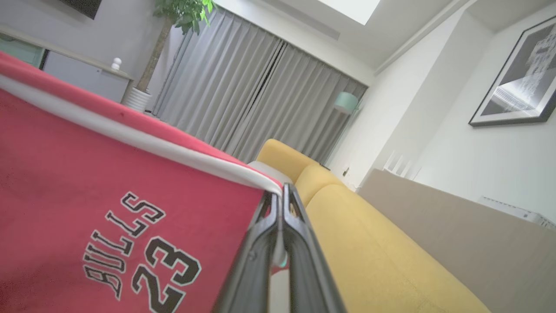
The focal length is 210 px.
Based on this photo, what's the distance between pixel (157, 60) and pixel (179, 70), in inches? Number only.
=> 22.2
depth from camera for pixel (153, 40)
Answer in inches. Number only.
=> 110.4
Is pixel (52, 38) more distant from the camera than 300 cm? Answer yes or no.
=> No.
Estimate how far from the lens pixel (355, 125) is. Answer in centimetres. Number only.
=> 276.4
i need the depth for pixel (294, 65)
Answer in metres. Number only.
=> 3.313
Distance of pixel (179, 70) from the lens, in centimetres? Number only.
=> 335.0
